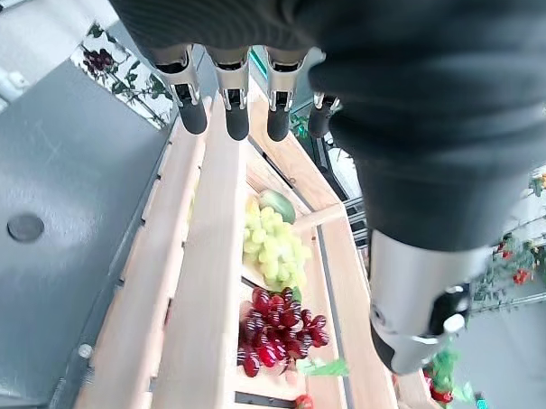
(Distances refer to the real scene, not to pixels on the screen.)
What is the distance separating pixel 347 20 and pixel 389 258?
0.057m

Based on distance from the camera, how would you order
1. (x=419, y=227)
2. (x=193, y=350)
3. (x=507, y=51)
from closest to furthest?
1. (x=507, y=51)
2. (x=419, y=227)
3. (x=193, y=350)

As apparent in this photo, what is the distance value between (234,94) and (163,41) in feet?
0.245

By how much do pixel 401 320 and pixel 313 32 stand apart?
0.267 ft

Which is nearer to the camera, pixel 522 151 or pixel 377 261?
pixel 522 151

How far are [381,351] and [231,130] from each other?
14.4cm

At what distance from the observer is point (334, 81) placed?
0.203 ft

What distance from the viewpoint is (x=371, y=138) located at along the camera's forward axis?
0.062m

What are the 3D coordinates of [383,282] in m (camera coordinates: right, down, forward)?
(0.033, 0.023, 0.083)

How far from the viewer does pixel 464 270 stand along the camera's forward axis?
0.228 ft

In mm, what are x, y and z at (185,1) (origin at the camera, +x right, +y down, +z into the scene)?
(-20, -47, 68)

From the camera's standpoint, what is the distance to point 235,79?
0.148m

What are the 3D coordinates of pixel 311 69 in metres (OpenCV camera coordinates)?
(0.009, -0.033, 0.071)

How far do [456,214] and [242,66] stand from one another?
119 mm

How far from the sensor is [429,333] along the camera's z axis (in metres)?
0.083

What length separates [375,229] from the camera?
0.247 feet

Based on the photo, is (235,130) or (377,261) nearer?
(377,261)

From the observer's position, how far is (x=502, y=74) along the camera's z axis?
47 millimetres

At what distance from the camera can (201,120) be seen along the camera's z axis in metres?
0.166

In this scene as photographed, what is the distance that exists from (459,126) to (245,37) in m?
0.055

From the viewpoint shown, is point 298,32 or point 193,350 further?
point 193,350

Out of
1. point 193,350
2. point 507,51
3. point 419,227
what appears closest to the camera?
point 507,51

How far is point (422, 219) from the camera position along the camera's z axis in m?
0.064
